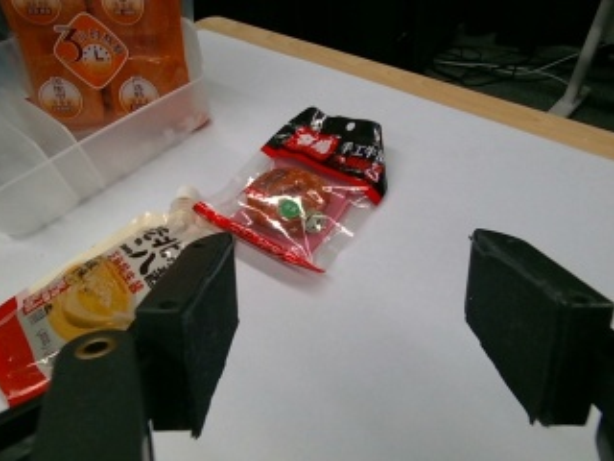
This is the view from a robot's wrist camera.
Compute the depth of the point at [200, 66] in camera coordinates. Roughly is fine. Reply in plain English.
The point at [200, 66] lies at roughly 39 cm from the camera.
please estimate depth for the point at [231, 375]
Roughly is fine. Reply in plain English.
The z-distance from the camera to the point at [231, 375] is 24 cm.
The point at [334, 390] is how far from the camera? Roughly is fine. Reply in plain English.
Measured from the camera, the point at [334, 390] is 23 cm away.
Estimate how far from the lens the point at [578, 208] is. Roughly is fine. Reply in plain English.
The point at [578, 208] appears at a camera distance of 30 cm.
